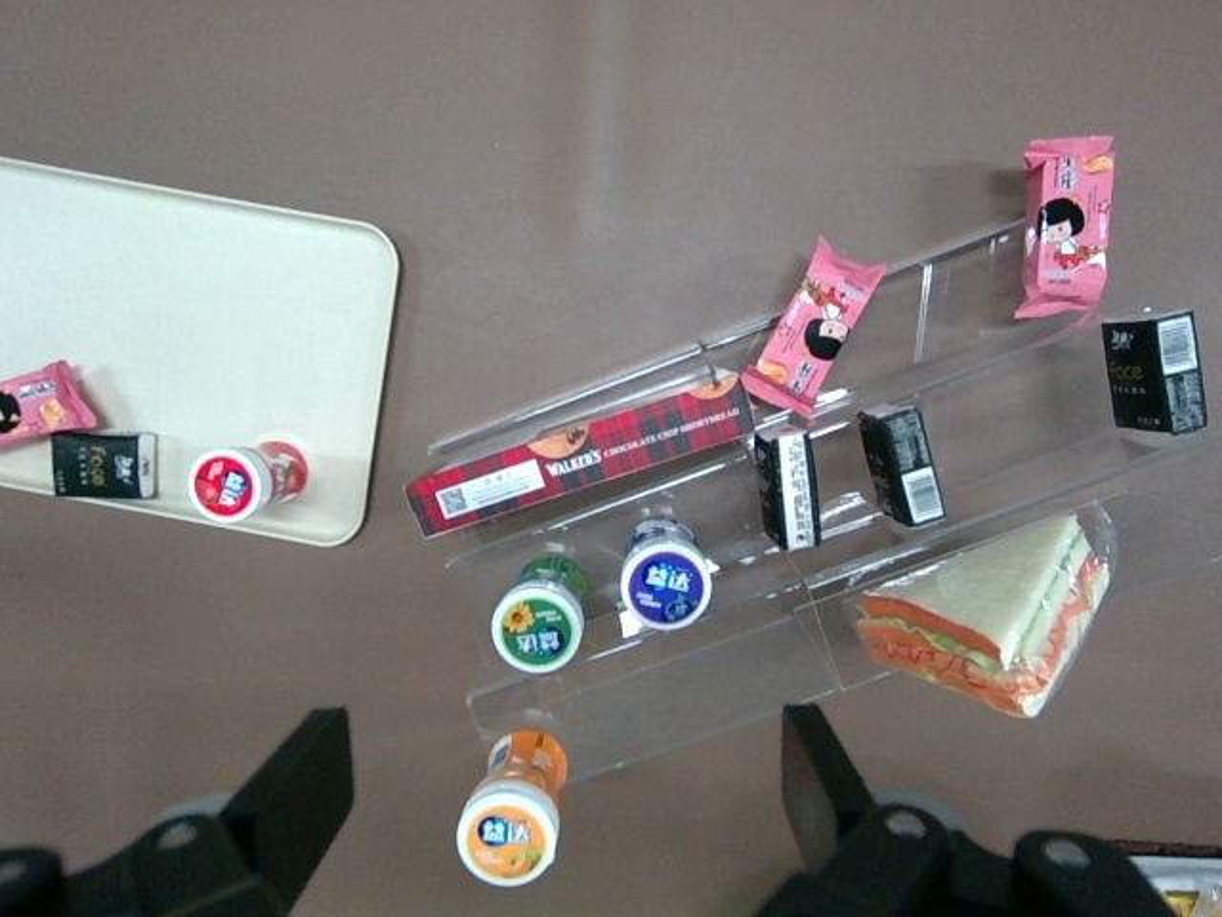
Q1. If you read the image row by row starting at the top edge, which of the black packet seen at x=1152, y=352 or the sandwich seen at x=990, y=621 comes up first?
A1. the black packet

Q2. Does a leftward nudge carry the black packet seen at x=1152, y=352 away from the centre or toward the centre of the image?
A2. toward the centre

